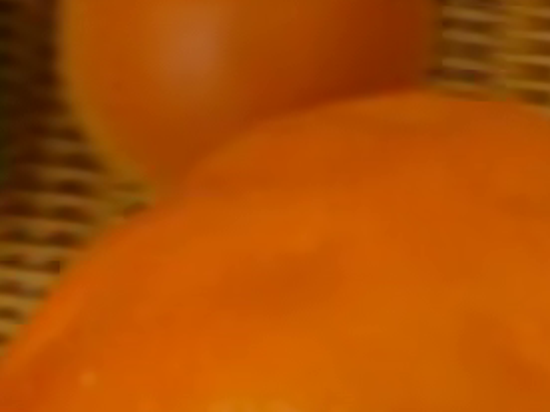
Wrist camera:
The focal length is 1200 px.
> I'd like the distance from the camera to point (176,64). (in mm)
~199 mm
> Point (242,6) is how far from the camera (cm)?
~19.6 cm
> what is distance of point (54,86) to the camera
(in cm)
~24.9 cm
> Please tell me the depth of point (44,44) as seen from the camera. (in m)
~0.248 m
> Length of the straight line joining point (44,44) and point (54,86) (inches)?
~0.3 in
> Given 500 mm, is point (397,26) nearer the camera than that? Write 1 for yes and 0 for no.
1
